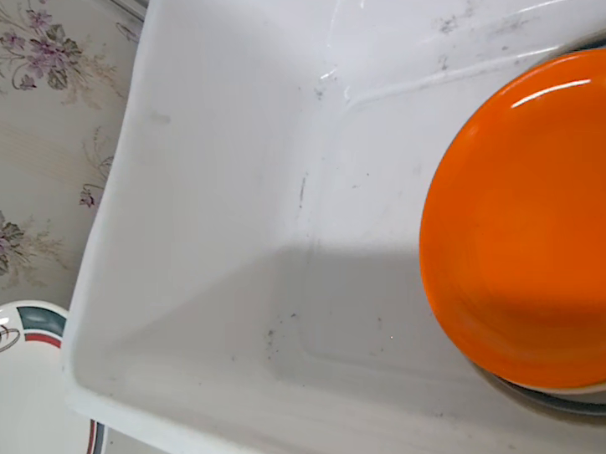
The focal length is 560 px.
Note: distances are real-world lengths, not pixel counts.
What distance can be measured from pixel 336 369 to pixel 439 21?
0.242m

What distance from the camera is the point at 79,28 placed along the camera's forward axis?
752 mm

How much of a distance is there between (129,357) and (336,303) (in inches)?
5.78

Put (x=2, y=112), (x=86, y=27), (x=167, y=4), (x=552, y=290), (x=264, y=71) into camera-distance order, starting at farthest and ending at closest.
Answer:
1. (x=86, y=27)
2. (x=2, y=112)
3. (x=264, y=71)
4. (x=167, y=4)
5. (x=552, y=290)

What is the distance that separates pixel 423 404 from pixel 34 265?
0.556 m

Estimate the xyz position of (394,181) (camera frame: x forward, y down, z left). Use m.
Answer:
(0.410, -0.029, -0.069)

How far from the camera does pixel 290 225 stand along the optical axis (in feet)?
1.549

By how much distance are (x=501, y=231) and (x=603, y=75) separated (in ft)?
0.267

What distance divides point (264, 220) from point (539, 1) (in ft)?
0.807

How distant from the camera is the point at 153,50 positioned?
1.350ft

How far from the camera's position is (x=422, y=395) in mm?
344

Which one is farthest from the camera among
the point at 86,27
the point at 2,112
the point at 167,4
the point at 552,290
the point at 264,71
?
the point at 86,27

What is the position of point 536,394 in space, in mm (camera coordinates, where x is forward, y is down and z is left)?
(256, 76, -114)

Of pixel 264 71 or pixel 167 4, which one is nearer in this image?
pixel 167 4

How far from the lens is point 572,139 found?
265 millimetres

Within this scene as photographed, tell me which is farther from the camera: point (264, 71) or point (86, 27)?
point (86, 27)

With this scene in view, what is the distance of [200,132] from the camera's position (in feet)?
1.404

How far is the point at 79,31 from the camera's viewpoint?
752mm

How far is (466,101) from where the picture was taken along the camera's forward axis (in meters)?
0.384

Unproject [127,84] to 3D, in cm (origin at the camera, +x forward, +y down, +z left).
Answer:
(79.2, -17.0, 22.3)

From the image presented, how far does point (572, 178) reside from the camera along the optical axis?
0.261 metres

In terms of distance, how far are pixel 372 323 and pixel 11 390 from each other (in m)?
0.275
